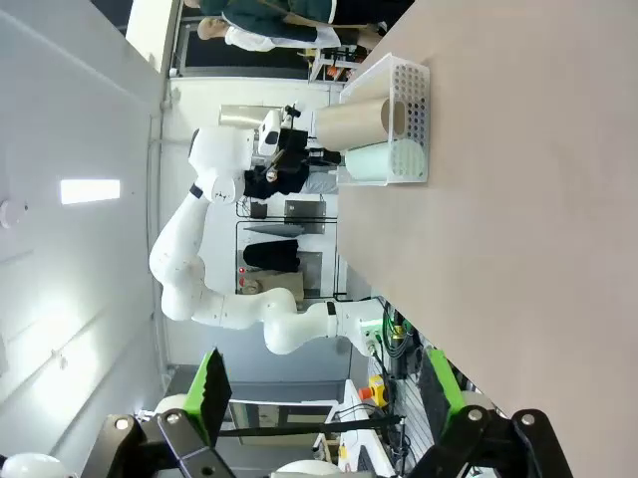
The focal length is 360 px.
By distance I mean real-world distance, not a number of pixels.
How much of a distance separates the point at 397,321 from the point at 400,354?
4.27 inches

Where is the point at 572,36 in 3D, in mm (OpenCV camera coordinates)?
(224, -193, 226)

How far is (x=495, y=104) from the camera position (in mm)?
362

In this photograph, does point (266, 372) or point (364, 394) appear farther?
point (266, 372)

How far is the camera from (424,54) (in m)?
0.536

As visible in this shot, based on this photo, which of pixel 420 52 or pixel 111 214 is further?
pixel 111 214

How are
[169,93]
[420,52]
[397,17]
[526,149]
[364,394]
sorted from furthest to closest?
1. [169,93]
2. [397,17]
3. [364,394]
4. [420,52]
5. [526,149]

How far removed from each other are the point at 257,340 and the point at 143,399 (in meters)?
1.543

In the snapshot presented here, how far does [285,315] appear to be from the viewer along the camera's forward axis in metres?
1.071

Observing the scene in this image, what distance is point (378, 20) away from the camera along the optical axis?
72.30 inches

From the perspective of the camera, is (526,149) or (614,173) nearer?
(614,173)

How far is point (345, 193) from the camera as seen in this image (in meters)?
1.147

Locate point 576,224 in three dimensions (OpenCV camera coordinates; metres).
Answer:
(0.217, -0.023, 0.255)

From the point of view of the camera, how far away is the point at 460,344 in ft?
1.470

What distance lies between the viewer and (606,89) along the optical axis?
0.667ft

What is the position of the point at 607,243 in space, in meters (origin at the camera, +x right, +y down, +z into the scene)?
(0.223, -0.006, 0.221)

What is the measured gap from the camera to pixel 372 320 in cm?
110.2

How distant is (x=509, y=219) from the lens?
1.154 ft

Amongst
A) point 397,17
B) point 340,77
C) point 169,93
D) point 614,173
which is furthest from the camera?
point 169,93

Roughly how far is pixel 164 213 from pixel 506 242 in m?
4.247

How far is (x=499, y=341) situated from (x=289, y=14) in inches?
79.10

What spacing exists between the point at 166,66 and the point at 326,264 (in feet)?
10.138

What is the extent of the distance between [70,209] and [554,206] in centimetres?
259.6
